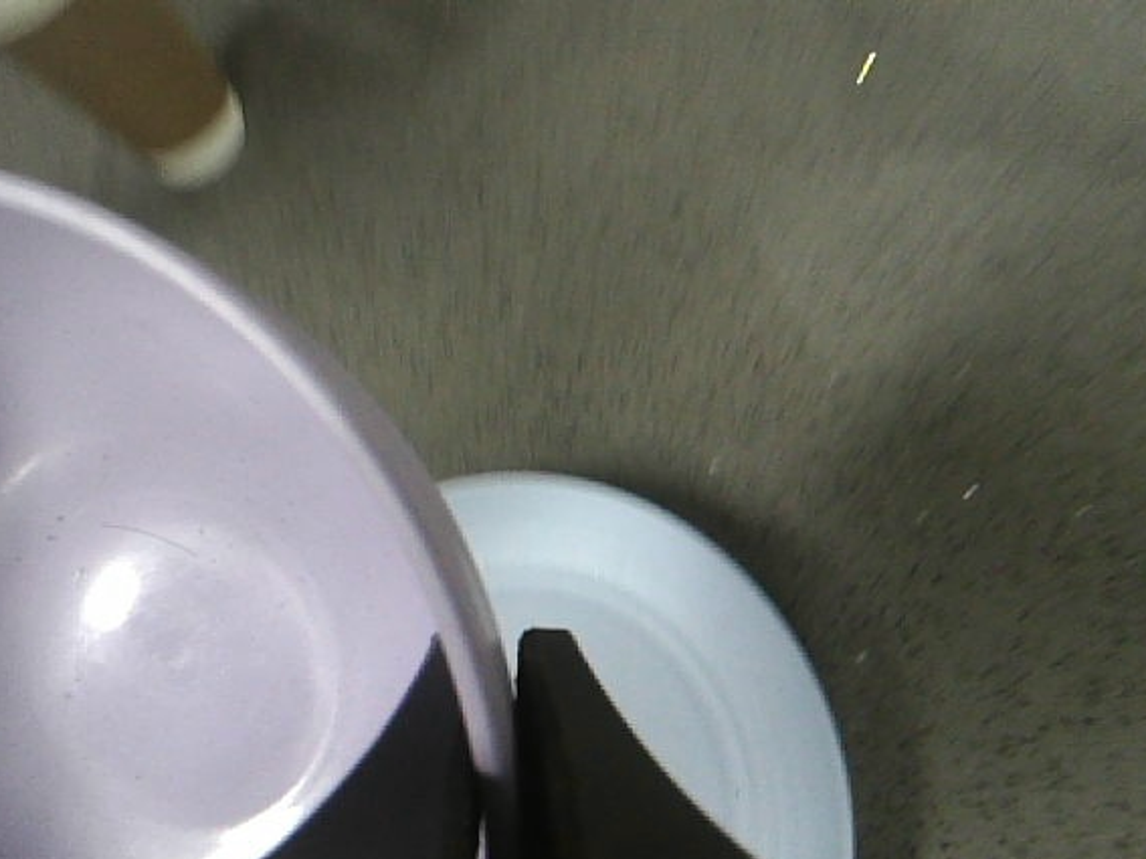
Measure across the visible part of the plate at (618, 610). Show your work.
True size ≈ 16.0 cm
Edge pixels: (452, 481), (848, 789)
Size in the image = √((848 − 452)² + (789 − 481)²) = 502 px
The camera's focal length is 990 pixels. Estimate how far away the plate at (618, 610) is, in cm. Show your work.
Depth = focal length × true size ÷ size in the image = 990 × 16.0 ÷ 502 = 31.6 cm
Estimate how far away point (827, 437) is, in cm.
34.9
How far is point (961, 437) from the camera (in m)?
0.335
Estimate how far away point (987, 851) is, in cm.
28.9
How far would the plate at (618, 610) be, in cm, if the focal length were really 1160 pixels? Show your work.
Depth = focal length × true size ÷ size in the image = 1160 × 16.0 ÷ 502 = 37.0 cm
